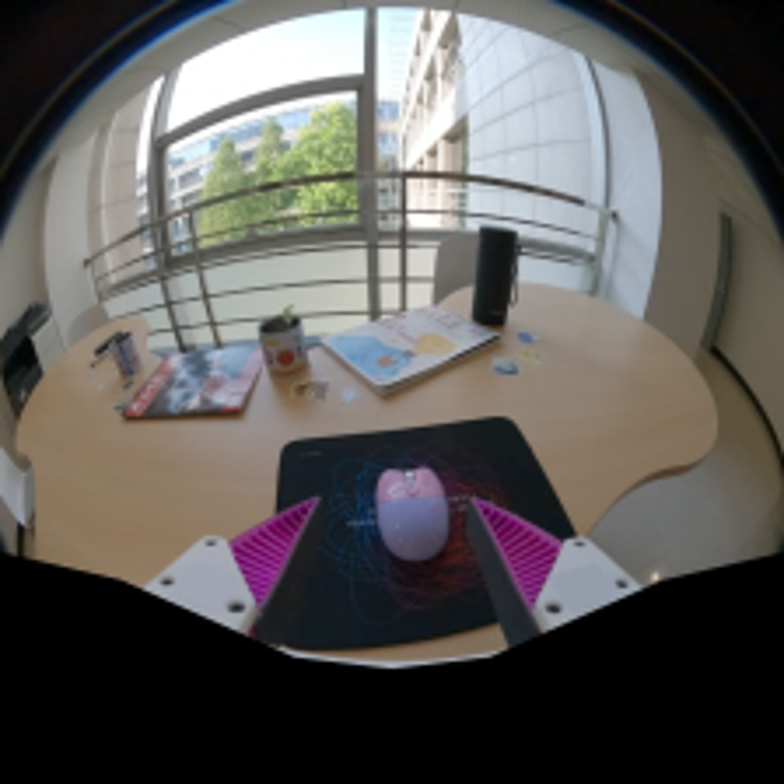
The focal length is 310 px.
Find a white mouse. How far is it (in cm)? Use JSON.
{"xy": [414, 512], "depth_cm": 24.7}
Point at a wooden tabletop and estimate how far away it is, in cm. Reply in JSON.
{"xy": [596, 404], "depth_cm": 41.8}
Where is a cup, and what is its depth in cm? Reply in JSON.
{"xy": [285, 348], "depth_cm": 44.2}
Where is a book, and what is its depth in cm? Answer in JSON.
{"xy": [190, 383], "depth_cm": 46.3}
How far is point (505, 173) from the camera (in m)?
1.517
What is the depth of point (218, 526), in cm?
26.2
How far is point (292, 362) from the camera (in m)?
0.459
